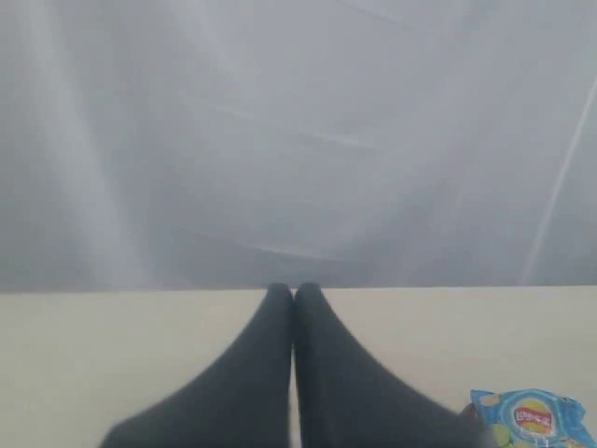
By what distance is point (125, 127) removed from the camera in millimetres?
745

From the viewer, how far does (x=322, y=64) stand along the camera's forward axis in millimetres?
782

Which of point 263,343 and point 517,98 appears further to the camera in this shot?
point 517,98

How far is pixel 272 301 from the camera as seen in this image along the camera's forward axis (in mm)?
105

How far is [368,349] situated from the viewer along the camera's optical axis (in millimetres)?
633

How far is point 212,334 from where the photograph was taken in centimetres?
60.3

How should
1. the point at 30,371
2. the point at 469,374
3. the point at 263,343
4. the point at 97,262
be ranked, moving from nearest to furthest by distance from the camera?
the point at 263,343 < the point at 30,371 < the point at 469,374 < the point at 97,262

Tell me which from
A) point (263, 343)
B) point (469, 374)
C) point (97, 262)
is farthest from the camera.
point (97, 262)

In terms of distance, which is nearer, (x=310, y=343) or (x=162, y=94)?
(x=310, y=343)

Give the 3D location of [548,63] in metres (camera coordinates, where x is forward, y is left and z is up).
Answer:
(0.878, -0.475, 0.266)

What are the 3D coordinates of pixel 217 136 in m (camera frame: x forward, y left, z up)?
(0.791, 0.136, 0.115)

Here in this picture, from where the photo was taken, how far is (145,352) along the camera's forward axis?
0.554m

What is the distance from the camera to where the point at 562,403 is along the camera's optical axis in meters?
0.487

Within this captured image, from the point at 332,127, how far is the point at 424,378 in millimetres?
446

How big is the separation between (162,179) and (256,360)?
29.90 inches

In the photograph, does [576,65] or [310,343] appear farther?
[576,65]

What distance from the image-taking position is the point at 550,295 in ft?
2.899

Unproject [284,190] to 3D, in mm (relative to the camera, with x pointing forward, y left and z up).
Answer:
(870, 23, 24)

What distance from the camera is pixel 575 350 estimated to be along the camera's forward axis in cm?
72.5

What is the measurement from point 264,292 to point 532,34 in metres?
0.668

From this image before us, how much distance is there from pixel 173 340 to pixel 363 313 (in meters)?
0.289

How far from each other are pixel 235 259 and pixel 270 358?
0.844m

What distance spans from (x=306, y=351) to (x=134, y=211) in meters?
0.780
